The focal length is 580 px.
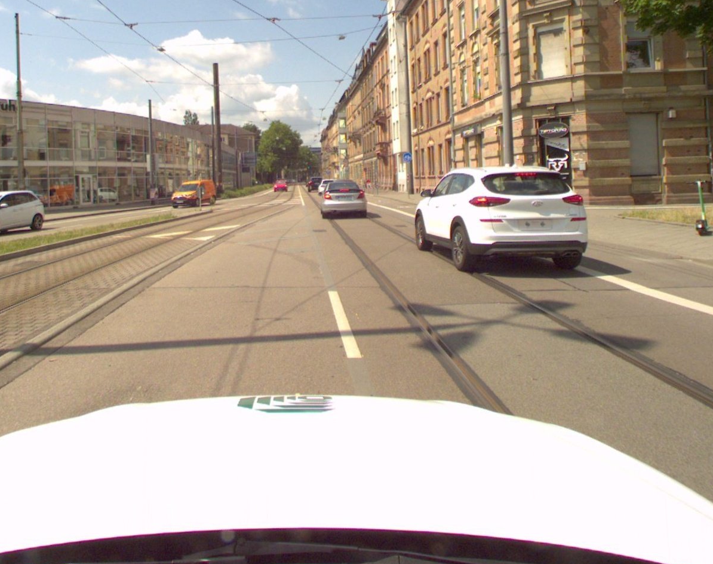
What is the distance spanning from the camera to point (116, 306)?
687 centimetres

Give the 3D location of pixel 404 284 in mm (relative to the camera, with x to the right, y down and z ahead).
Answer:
(625, 4, 8383)

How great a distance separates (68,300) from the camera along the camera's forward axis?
7351 mm

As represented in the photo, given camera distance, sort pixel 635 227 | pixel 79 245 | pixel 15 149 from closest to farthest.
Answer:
1. pixel 79 245
2. pixel 635 227
3. pixel 15 149

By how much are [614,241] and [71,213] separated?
29.6 m

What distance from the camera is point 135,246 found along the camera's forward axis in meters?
13.4

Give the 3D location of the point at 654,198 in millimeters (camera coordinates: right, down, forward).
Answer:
(10974, -3217, 23217)

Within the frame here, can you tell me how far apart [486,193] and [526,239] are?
84cm

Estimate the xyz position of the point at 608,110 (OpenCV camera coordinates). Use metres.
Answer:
(9.29, -6.40, 22.40)

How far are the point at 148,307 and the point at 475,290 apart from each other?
14.1 ft

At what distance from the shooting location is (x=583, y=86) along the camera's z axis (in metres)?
22.2

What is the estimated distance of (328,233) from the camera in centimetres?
1562

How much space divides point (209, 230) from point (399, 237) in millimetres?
6261

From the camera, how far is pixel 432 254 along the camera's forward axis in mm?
11250

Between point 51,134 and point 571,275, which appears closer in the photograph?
point 571,275

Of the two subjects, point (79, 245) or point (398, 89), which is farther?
point (398, 89)

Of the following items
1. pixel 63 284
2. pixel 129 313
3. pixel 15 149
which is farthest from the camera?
pixel 15 149

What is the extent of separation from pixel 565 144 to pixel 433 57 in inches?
664

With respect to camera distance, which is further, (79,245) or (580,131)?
(580,131)

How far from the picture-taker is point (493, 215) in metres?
8.57

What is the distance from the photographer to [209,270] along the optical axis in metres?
9.47

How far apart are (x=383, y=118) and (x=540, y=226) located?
51.6m

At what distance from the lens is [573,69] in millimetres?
22282
